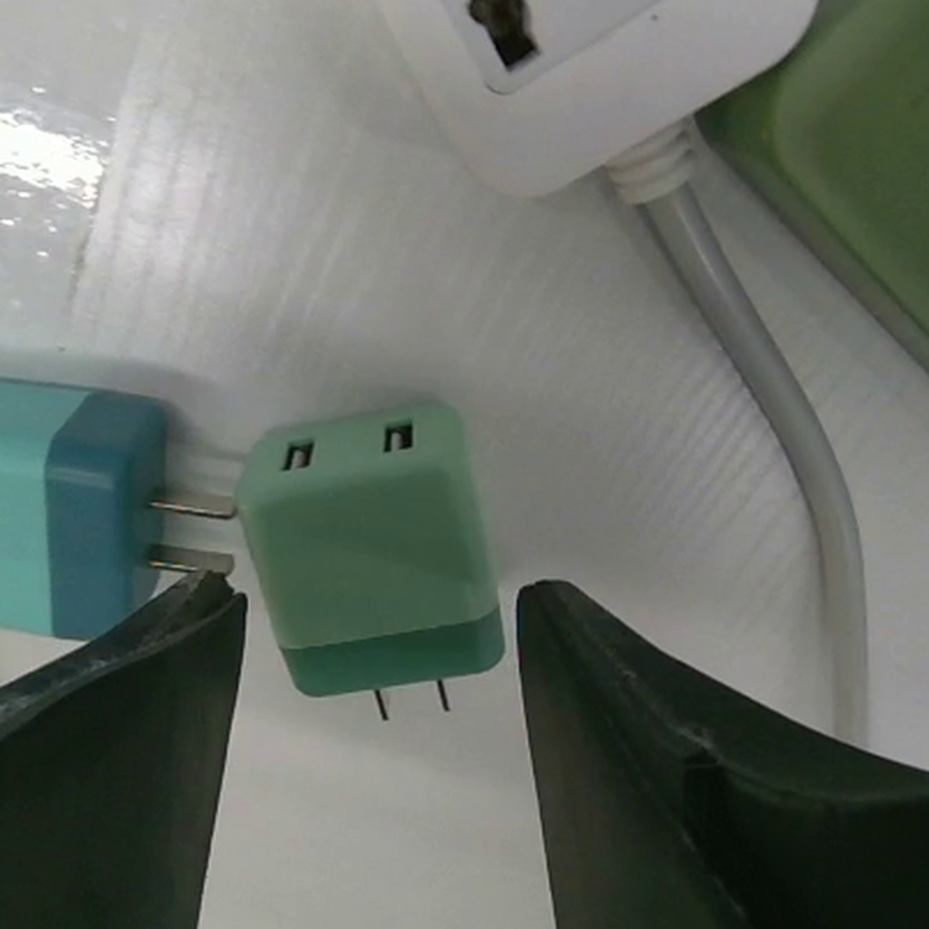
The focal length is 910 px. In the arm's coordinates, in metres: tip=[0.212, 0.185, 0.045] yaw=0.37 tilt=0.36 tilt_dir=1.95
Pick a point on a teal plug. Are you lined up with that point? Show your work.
Teal plug: pixel (360, 508)
Going straight down, the gripper lands at: (377, 574)
Offset right in the picture ≈ -0.003 m
Offset up in the picture ≈ 0.013 m
Picture right, in the arm's axes = (cos(yaw), sin(yaw)) = (cos(0.37), sin(0.37)) = (0.932, 0.362)
Picture up, in the arm's axes = (-sin(yaw), cos(yaw)) = (-0.362, 0.932)
Move = offset right · picture right + offset up · picture up = -0.003 · (0.932, 0.362) + 0.013 · (-0.362, 0.932) = (-0.008, 0.011) m
Goal = tip + move = (0.212, 0.185) + (-0.008, 0.011) = (0.204, 0.196) m
Distance to move = √((-0.008)² + 0.011²) = 0.014 m
Lined up (within 0.02 m)? 0.014 < 0.02, so yes
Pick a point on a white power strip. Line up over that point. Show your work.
White power strip: pixel (554, 45)
Going straight down, the gripper lands at: (377, 574)
Offset right in the picture ≈ 0.022 m
Offset up in the picture ≈ 0.082 m
Picture right, in the arm's axes = (cos(yaw), sin(yaw)) = (cos(0.37), sin(0.37)) = (0.932, 0.362)
Picture up, in the arm's axes = (-sin(yaw), cos(yaw)) = (-0.362, 0.932)
Move = offset right · picture right + offset up · picture up = 0.022 · (0.932, 0.362) + 0.082 · (-0.362, 0.932) = (-0.009, 0.084) m
Goal = tip + move = (0.212, 0.185) + (-0.009, 0.084) = (0.203, 0.269) m
Distance to move = √((-0.009)² + 0.084²) = 0.084 m
Lined up before moving (within 0.02 m)? 0.084 ≥ 0.02, so no
